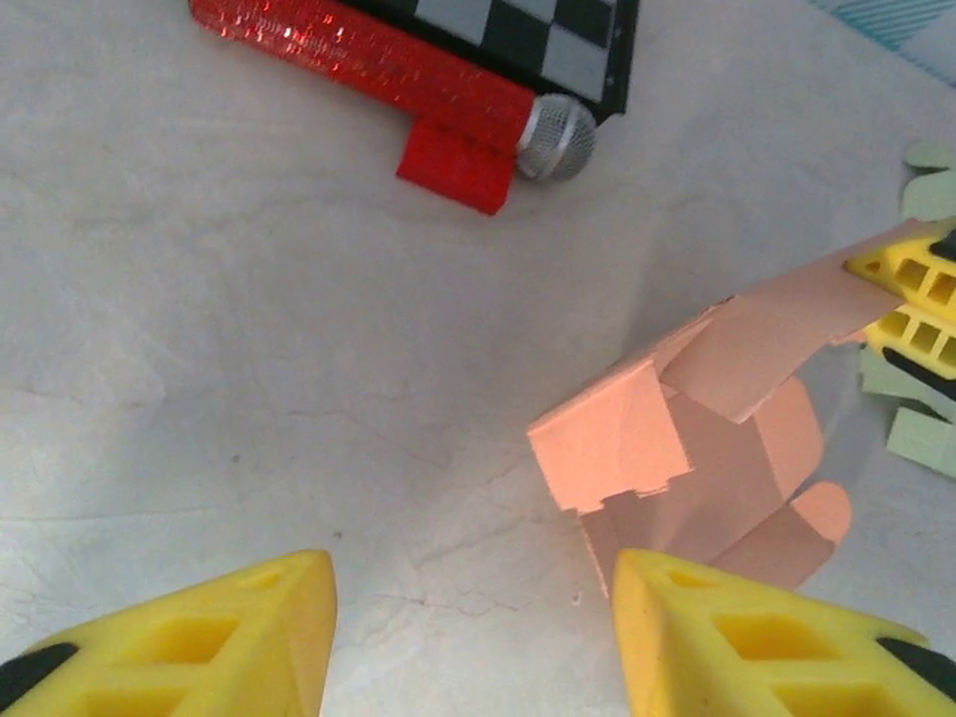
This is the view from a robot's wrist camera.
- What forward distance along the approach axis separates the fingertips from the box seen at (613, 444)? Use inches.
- Approximately 4.7 in.
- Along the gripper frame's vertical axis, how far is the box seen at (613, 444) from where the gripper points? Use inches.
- 2.1 in down.
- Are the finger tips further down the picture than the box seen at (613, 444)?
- Yes.
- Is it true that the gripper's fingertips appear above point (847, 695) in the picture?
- Yes.
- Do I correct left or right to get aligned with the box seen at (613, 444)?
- Right.
